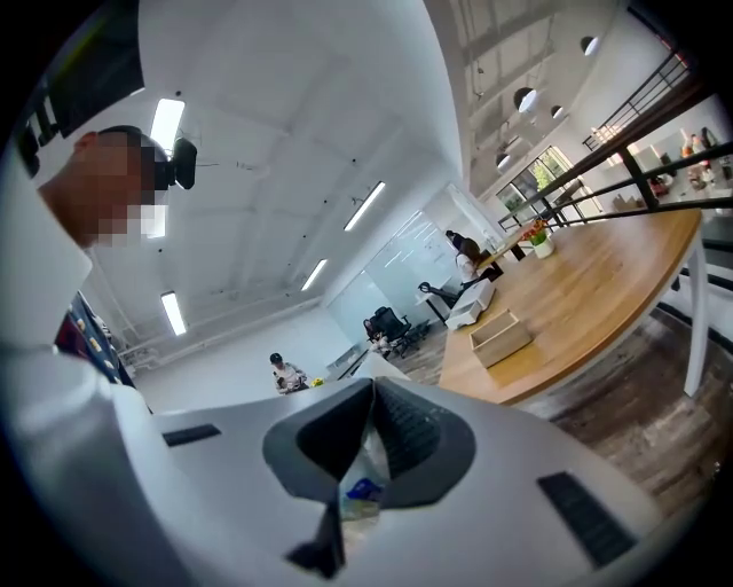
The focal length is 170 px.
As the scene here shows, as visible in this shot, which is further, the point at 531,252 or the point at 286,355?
the point at 286,355

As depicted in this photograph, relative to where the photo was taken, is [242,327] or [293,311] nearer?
[242,327]

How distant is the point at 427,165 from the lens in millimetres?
3358

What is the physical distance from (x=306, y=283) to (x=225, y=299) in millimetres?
2182

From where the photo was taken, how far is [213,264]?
2700 mm

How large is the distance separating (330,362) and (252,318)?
246.3cm

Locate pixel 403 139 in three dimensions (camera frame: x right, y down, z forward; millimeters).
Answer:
(608, -3070, 2815)

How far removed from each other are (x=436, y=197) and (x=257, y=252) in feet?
14.26

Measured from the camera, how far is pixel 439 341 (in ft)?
9.66

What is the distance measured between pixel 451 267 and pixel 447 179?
201.0cm

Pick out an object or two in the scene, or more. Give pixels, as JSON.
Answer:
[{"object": "packet", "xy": [356, 493]}]

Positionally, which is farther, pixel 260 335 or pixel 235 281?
pixel 260 335

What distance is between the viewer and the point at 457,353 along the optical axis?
652 mm

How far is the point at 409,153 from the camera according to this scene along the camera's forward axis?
127.60 inches

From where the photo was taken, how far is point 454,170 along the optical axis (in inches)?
122.47

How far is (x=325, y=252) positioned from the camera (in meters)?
4.89

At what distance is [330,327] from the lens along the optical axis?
5.41m

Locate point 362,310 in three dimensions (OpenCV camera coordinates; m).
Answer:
(-0.330, 0.584, 5.015)
